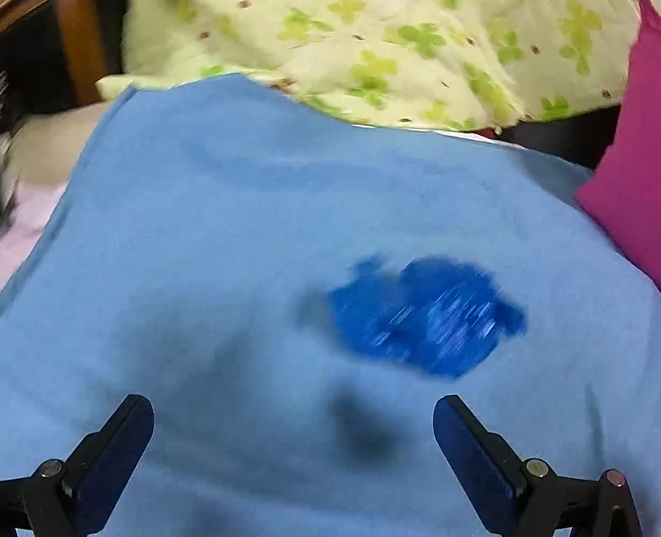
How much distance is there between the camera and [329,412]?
0.555 feet

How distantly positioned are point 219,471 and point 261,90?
44.9 cm

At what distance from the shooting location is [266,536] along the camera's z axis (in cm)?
11.8

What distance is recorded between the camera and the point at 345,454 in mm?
152

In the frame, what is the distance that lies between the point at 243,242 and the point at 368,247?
10.2cm

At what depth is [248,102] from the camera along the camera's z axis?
39.0 centimetres

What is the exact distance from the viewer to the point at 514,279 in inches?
9.76

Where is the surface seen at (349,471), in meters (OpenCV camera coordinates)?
(0.012, 0.102, 0.145)

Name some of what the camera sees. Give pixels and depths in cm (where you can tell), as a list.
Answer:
- brown wooden cabinet (39, 26)
- blanket (211, 235): 27.3 cm

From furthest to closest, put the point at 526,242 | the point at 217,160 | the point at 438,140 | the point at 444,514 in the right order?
the point at 438,140
the point at 217,160
the point at 526,242
the point at 444,514

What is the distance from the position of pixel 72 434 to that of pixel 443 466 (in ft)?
0.723

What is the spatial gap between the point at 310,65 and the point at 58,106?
591 mm

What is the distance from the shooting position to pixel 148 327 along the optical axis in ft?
0.660

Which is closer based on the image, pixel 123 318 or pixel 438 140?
pixel 123 318

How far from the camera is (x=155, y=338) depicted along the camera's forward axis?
0.196 m

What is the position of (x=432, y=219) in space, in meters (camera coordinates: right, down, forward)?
(0.096, -0.047, 0.300)

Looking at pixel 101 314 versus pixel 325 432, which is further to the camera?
pixel 101 314

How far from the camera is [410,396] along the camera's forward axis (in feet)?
0.581
